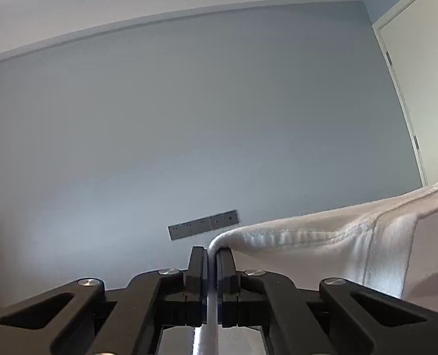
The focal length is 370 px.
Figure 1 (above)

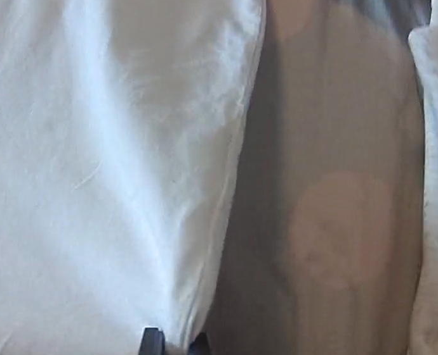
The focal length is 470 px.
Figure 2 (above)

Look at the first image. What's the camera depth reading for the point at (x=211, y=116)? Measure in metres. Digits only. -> 2.30
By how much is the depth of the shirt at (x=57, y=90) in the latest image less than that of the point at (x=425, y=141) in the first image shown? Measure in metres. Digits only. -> 2.14
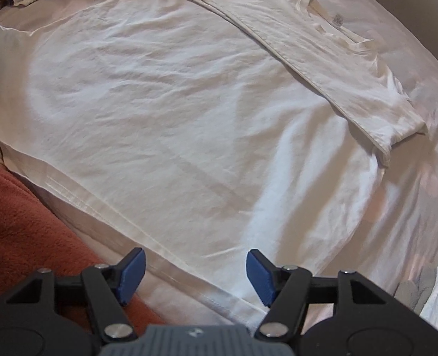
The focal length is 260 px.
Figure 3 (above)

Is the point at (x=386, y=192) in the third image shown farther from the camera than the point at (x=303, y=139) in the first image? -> no
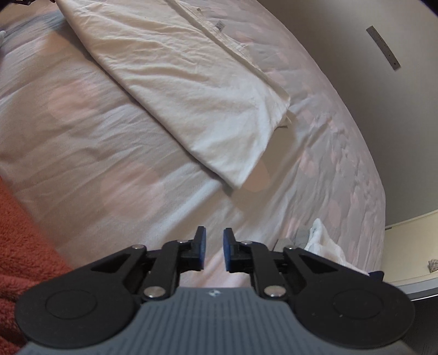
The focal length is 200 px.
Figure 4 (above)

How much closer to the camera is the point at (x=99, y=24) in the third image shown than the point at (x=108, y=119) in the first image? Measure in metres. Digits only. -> 1.85
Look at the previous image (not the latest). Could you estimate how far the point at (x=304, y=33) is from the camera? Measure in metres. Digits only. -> 0.43
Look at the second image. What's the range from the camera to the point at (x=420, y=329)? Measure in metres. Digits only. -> 0.20
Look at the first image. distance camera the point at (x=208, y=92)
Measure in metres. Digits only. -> 2.31
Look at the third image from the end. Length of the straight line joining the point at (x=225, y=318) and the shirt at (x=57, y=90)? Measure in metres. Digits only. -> 0.21
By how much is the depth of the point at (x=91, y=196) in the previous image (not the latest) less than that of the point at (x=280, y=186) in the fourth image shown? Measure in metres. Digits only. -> 0.14
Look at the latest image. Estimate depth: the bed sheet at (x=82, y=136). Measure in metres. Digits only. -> 0.20
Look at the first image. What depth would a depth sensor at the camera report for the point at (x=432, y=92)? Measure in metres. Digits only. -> 2.30
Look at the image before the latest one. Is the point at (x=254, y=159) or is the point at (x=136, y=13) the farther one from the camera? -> point at (x=136, y=13)
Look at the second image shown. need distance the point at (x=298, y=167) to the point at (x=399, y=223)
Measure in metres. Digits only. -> 0.07
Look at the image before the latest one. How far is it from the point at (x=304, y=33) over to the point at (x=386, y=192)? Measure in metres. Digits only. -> 0.32
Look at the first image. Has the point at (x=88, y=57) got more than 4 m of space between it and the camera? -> no
